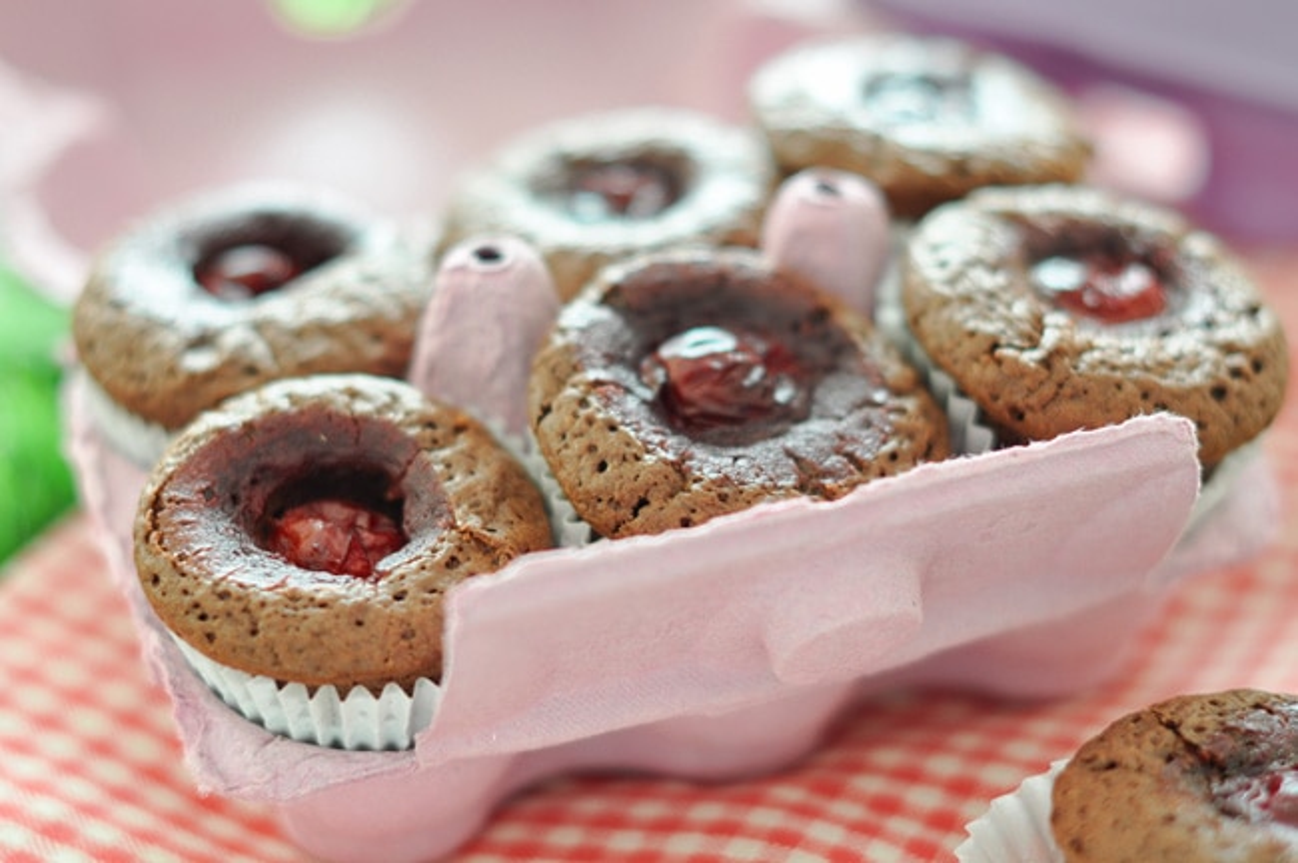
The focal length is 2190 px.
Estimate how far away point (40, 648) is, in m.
0.307
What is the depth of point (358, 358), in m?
0.294
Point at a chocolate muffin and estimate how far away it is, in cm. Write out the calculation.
Pixel: (717, 392)
Endpoints: (534, 392), (929, 396)
Size in the image = √((929 - 534)² + (396 - 392)²) = 395 px
Physical size ≈ 4.9 cm
Distance from the camera = focal length · physical size / size in the image = 2190 · 4.9 / 395 = 27.2 cm
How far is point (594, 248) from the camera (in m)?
0.304
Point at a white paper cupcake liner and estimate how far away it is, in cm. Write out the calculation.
Pixel: (322, 708)
Endpoints: (180, 652), (426, 726)
Size in the image = √((426 - 180)² + (726 - 652)²) = 257 px
Physical size ≈ 3.0 cm
Distance from the camera = focal length · physical size / size in the image = 2190 · 3.0 / 257 = 25.6 cm
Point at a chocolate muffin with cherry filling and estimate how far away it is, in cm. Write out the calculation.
Pixel: (328, 528)
Endpoints: (136, 564), (536, 492)
Size in the image = √((536 - 136)² + (564 - 492)²) = 406 px
Physical size ≈ 4.9 cm
Distance from the camera = focal length · physical size / size in the image = 2190 · 4.9 / 406 = 26.4 cm
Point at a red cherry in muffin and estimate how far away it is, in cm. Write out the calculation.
Pixel: (723, 378)
Endpoints: (642, 372), (805, 390)
Size in the image = √((805 - 642)² + (390 - 372)²) = 164 px
Physical size ≈ 2.0 cm
Distance from the camera = focal length · physical size / size in the image = 2190 · 2.0 / 164 = 26.7 cm
